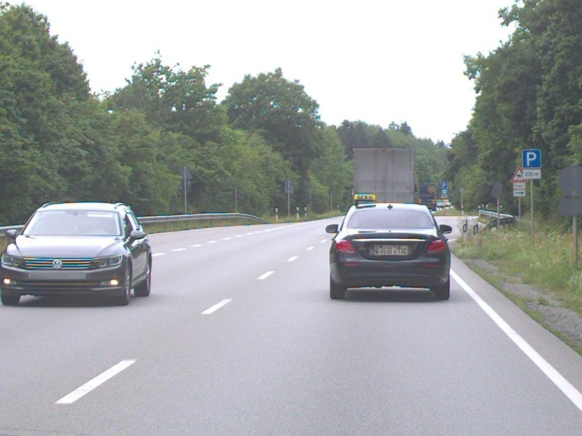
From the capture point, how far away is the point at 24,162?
7760 centimetres

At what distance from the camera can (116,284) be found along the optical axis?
99.2ft

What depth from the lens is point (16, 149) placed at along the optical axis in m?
77.3

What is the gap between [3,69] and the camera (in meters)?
79.6

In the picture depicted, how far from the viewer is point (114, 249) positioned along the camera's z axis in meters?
30.2

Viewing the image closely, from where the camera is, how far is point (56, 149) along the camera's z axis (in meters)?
78.6
